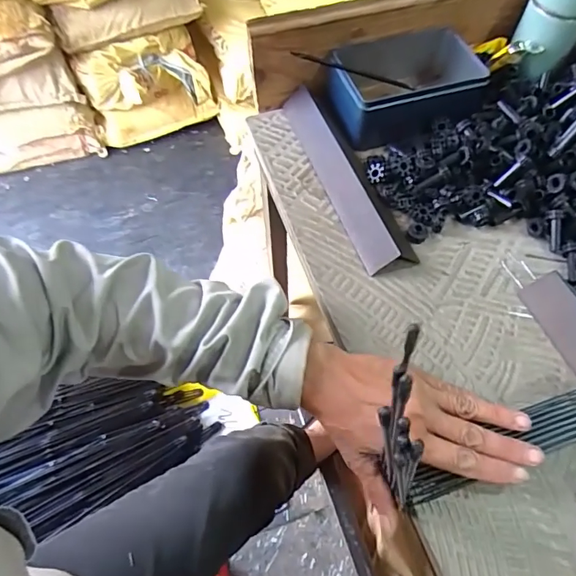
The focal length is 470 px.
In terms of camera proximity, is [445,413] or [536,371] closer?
[445,413]

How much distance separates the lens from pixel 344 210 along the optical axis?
1.505ft

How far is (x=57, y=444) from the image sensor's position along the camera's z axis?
3.308ft

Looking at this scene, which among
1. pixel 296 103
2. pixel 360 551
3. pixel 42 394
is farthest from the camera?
pixel 360 551

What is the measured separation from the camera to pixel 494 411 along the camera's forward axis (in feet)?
1.100

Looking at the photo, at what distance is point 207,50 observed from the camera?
1745 mm

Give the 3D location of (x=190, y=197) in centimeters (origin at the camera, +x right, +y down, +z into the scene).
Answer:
(-33.4, -31.1, 160.6)

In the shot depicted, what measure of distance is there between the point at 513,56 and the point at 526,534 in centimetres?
47.7

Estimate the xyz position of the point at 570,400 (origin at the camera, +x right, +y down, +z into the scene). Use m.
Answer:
(0.207, 0.082, 0.344)

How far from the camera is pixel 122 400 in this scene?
1.085m

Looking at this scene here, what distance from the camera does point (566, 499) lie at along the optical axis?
0.331 meters

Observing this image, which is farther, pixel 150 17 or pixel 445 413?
pixel 150 17

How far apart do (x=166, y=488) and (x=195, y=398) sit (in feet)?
2.079

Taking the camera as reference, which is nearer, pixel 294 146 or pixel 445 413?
pixel 445 413

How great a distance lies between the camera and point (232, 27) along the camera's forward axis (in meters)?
1.706

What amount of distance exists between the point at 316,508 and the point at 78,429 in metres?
0.558

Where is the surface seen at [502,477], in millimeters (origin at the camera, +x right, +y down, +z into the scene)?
(145, 128, 317)

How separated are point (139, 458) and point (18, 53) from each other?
1.235 m

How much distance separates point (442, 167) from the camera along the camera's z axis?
1.511 feet

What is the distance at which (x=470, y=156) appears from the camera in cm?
46.7

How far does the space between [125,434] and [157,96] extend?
1.200 m

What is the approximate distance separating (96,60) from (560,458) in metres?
1.666

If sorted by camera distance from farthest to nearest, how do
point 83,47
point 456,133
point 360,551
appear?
1. point 83,47
2. point 360,551
3. point 456,133
